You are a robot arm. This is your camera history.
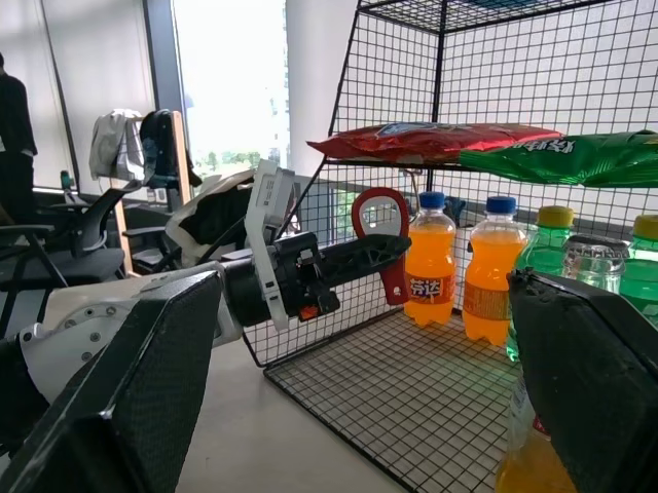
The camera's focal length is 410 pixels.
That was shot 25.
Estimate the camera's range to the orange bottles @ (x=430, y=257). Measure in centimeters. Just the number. 46.4
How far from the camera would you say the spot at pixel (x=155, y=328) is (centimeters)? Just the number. 6.8
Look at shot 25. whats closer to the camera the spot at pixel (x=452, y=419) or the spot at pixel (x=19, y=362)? spot at pixel (x=19, y=362)
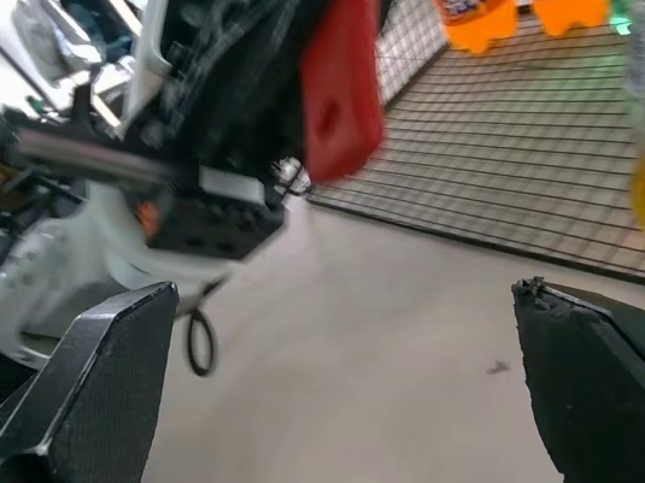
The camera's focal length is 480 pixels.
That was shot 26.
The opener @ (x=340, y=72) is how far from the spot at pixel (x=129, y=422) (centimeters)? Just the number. 7.1
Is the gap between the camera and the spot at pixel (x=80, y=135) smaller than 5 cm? no
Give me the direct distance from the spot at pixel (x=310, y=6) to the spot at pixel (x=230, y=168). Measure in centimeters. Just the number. 5.2
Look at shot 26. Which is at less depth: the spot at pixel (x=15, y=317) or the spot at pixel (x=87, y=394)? spot at pixel (x=87, y=394)
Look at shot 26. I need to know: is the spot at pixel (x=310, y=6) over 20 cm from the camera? no
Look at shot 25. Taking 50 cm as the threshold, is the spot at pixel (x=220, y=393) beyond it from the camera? no
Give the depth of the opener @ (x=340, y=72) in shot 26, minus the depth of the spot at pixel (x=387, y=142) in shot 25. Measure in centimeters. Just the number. -22.0
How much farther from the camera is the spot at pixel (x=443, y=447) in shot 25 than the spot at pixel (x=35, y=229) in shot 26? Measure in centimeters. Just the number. 7.9
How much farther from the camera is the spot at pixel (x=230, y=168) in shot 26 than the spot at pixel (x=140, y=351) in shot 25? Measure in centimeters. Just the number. 7.0
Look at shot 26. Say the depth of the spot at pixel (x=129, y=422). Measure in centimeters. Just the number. 7.3
